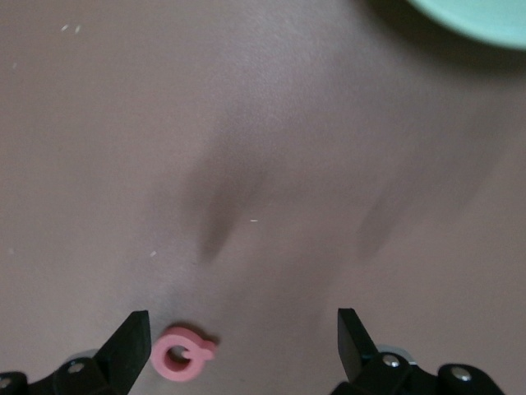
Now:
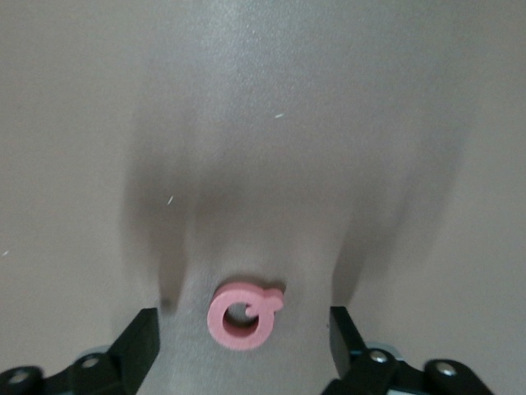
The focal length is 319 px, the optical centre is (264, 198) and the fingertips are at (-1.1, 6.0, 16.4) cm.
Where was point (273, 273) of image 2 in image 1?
[213, 330]
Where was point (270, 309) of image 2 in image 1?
[202, 357]
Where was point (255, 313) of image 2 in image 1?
[190, 356]
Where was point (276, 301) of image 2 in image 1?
[208, 352]
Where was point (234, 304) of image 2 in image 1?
[176, 346]
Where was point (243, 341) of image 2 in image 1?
[175, 374]
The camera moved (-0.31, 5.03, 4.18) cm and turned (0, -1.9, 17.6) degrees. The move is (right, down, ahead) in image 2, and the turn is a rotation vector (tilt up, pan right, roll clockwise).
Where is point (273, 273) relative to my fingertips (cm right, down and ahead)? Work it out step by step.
In image 1: (213, 330)
Lens distortion: small
With the camera's turn undone = (213, 330) rotated by (0, 1.9, -17.6) degrees = (266, 337)
Parallax in y = 337 − 273 = 64 px
Pixels from centre = 337 − 198 = 139 px
Depth = (focal length × move down − pixels from centre × move ahead) / parallax = (319 × 5.03 − 139 × 4.18) / 64 = (1604.57 − 581.02) / 64 = 1023.55 / 64 = 16.0 cm
Right of the camera = (x − centre x) × depth / focal length = (273 − 264) × 16.0 / 319 = 0.5 cm
Down from the camera = (y − centre y) × depth / focal length = (273 − 198) × 16.0 / 319 = 3.8 cm
From the fingertips = (right, down, depth) − fingertips = (0.5, 3.8, 16.0) − (-1.1, 6.0, 16.4) = (1.6, -2.2, -0.4) cm
Between the fingers? no
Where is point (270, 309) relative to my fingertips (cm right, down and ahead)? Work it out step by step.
In image 1: (202, 357)
Lens distortion: small
With the camera's turn undone = (202, 357) rotated by (0, 1.9, -17.6) degrees = (263, 366)
Parallax in y = 366 − 309 = 57 px
Pixels from centre = 366 − 198 = 168 px
Depth = (focal length × move down − pixels from centre × move ahead) / parallax = (319 × 5.03 − 168 × 4.18) / 57 = (1604.57 − 702.24) / 57 = 902.33 / 57 = 15.8 cm
Right of the camera = (x − centre x) × depth / focal length = (270 − 264) × 15.8 / 319 = 0.3 cm
Down from the camera = (y − centre y) × depth / focal length = (309 − 198) × 15.8 / 319 = 5.5 cm
From the fingertips = (right, down, depth) − fingertips = (0.3, 5.5, 15.8) − (-1.1, 6.0, 16.4) = (1.4, -0.5, -0.6) cm
Between the fingers? yes
